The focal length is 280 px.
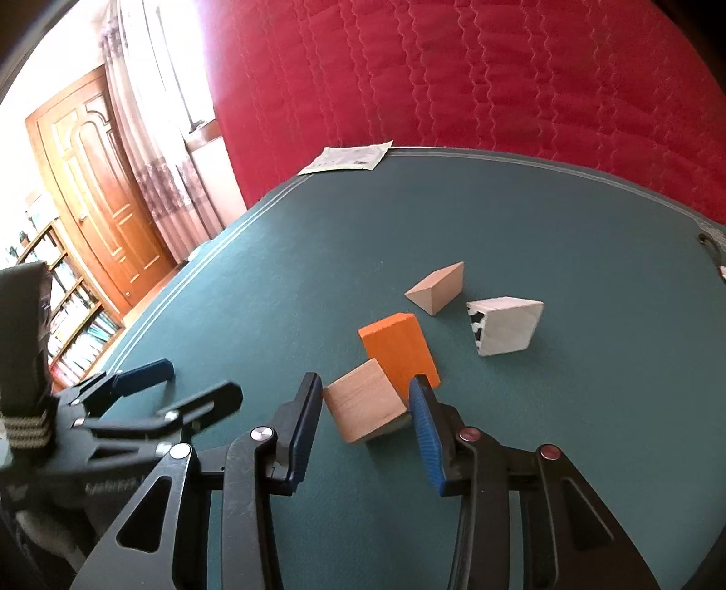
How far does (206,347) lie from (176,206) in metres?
1.95

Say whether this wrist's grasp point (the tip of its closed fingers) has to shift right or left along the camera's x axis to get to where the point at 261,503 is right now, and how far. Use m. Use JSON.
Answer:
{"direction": "left", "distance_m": 0.025}

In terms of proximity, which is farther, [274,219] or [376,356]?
[274,219]

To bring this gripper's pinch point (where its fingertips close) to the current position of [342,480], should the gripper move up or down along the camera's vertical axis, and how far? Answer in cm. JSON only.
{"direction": "down", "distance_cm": 4.8}

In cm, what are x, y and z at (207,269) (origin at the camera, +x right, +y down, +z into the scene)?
(-18.3, -4.5, 29.4)

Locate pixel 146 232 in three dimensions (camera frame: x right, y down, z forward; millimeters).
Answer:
(-1765, -615, 1735)

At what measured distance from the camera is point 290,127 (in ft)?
1.72

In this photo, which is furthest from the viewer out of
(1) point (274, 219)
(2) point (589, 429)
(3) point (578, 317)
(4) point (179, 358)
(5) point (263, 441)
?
(1) point (274, 219)

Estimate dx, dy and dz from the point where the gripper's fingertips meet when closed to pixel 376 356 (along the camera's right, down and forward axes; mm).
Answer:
(6, -13, 8)

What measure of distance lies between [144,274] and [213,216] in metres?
0.90

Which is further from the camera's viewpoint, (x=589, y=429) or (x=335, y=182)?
(x=335, y=182)

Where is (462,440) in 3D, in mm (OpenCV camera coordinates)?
(30, 40, 73)

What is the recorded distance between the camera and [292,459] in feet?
0.23

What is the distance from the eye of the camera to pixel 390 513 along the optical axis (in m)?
0.10

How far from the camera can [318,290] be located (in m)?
0.22

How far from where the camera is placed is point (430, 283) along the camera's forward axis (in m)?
0.16

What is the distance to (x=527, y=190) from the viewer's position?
253 millimetres

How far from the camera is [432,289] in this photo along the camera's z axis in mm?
157

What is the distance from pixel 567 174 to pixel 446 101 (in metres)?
0.22

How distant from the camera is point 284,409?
92mm

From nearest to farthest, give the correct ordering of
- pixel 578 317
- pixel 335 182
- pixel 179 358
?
pixel 578 317
pixel 179 358
pixel 335 182

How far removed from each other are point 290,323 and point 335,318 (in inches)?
1.37

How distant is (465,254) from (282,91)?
56.2 cm

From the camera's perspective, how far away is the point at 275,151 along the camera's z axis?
59.6 centimetres

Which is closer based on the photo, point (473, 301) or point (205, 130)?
point (473, 301)

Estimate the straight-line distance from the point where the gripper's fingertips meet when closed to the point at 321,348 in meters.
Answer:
0.06

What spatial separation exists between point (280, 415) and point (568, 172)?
416 millimetres
